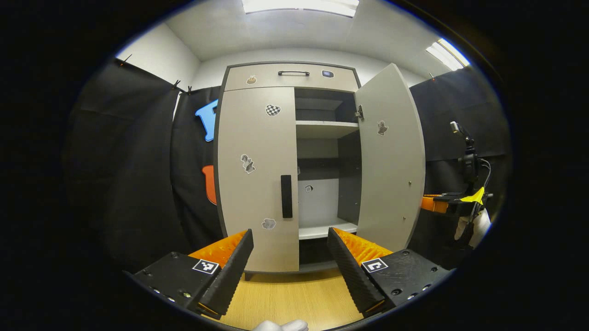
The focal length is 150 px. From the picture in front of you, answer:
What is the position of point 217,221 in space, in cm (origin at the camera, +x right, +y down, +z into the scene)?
(-52.5, 42.1, 87.4)

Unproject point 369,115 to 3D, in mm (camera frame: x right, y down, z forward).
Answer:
(242, -188, 391)

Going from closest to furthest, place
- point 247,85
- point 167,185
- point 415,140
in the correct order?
1. point 415,140
2. point 247,85
3. point 167,185

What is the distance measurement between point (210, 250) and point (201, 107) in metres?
1.118

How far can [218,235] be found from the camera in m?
0.877

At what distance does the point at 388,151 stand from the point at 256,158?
1.248ft

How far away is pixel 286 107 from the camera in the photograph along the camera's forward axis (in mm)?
444

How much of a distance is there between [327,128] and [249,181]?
0.346 metres

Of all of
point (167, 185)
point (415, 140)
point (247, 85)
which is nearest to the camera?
point (415, 140)

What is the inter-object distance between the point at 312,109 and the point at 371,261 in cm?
76.4

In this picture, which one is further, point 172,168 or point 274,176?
point 172,168

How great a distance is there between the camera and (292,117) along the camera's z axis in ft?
1.470

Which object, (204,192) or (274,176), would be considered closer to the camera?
(274,176)

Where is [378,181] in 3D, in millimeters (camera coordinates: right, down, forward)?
(252, 43, 376)

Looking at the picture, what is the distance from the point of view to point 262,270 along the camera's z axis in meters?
0.464

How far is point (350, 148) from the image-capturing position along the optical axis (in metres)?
0.593

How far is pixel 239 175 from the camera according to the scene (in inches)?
17.03

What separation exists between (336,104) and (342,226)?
62.8cm

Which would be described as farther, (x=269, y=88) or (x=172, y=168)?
(x=172, y=168)

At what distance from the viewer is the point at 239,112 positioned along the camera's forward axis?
42.5 centimetres

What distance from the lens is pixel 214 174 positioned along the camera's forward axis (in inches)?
16.54

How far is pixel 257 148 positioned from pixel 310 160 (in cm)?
36.0

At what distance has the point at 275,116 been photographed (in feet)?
1.447
